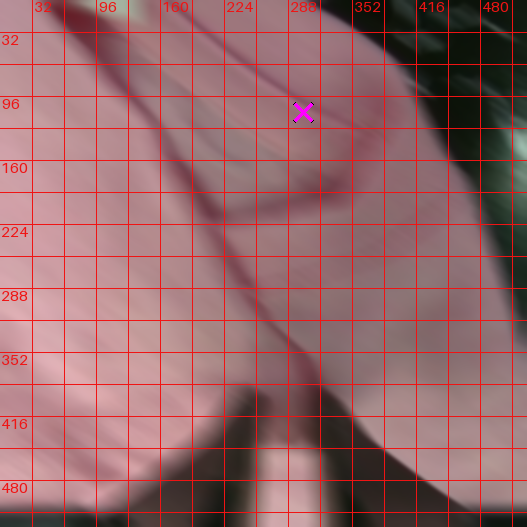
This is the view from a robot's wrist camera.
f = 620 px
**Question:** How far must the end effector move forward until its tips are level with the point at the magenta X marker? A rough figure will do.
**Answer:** Roughly 2 cm

